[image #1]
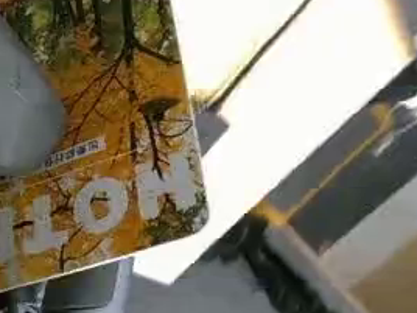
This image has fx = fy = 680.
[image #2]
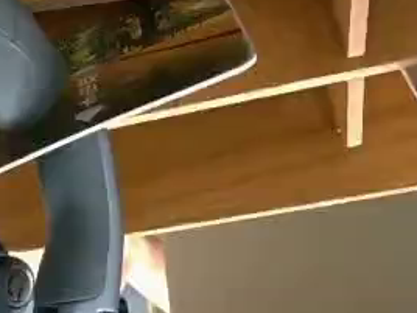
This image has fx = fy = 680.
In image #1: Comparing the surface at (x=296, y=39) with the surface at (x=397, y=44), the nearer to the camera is the surface at (x=296, y=39).
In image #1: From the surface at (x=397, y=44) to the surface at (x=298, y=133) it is 10.4 cm.
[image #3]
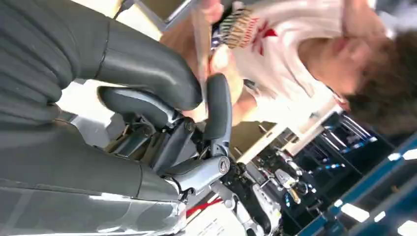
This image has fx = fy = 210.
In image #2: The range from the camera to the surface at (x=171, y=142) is 18.8 cm.
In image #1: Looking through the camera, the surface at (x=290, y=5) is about 49.2 cm away.
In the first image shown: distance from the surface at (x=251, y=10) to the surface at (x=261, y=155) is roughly 16.2 cm
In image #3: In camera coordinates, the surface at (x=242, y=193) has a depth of 176.7 cm.
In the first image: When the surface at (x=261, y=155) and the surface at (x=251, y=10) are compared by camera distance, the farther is the surface at (x=261, y=155).
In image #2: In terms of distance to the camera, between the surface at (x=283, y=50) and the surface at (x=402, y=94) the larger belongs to the surface at (x=402, y=94).
